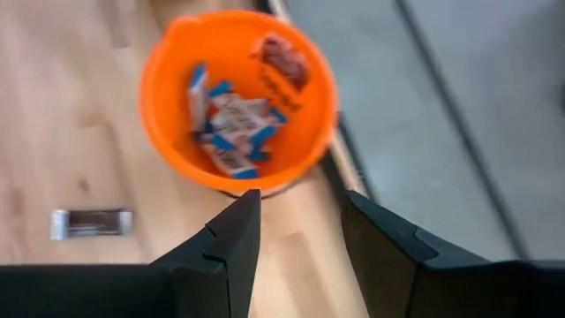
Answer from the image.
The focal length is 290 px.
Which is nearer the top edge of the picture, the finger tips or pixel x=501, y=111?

Pixel x=501, y=111.

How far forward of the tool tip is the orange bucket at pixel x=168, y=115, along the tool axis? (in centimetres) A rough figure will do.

About 17 centimetres.

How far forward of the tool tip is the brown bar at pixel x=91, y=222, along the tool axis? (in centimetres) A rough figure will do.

About 17 centimetres.

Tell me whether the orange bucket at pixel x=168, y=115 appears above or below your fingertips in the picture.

Above.

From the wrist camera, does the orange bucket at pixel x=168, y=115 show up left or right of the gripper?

Left.

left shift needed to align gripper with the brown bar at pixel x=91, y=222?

Yes.

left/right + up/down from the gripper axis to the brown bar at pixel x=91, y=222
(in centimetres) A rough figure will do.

22 centimetres left, then 12 centimetres down.

